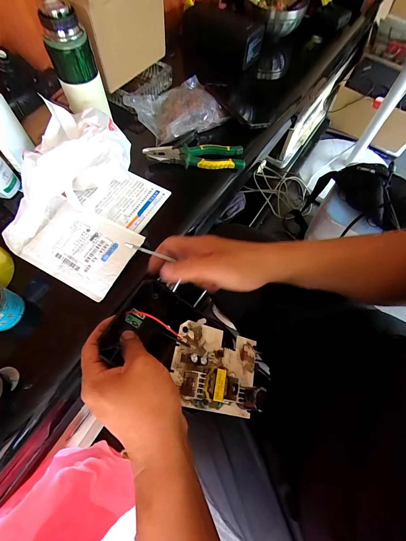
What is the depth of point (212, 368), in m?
0.25
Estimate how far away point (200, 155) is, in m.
0.51
